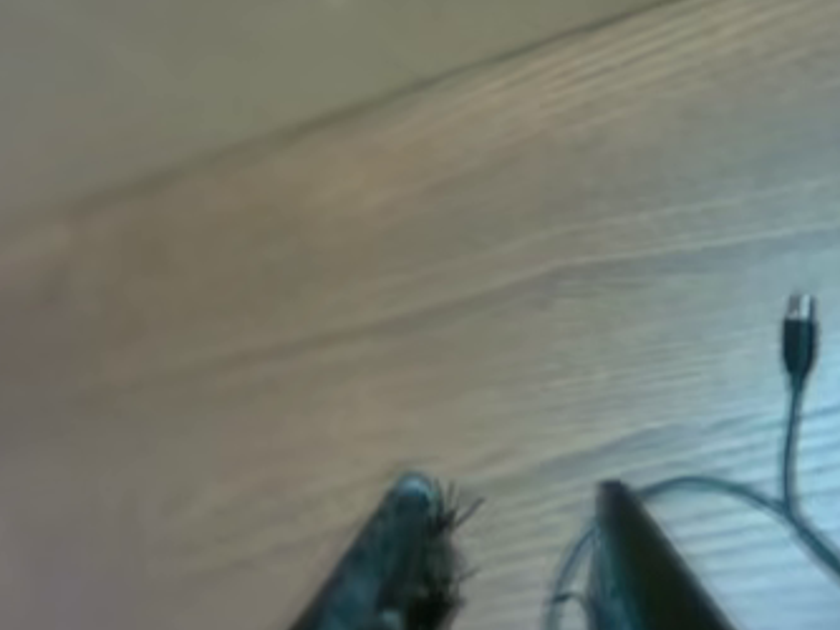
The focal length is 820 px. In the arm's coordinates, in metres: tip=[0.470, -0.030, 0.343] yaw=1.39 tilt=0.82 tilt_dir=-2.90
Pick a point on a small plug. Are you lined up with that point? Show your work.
Small plug: at (800, 326)
Going straight down, the gripper lands at: (826, 487)
Offset right in the picture ≈ -0.006 m
Offset up in the picture ≈ 0.080 m
Picture right, in the arm's axes = (cos(yaw), sin(yaw)) = (cos(1.39), sin(1.39)) = (0.180, 0.984)
Picture up, in the arm's axes = (-sin(yaw), cos(yaw)) = (-0.984, 0.180)
Move = offset right * picture right + offset up * picture up = -0.006 * (0.180, 0.984) + 0.080 * (-0.984, 0.180) = (-0.080, 0.008) m
New position = tip + move = (0.470, -0.030) + (-0.080, 0.008) = (0.390, -0.022) m
Length of the move = sqrt((-0.080)^2 + 0.008^2) = 0.080 m
Lined up (within 0.02 m)? 0.080 >= 0.02, so no
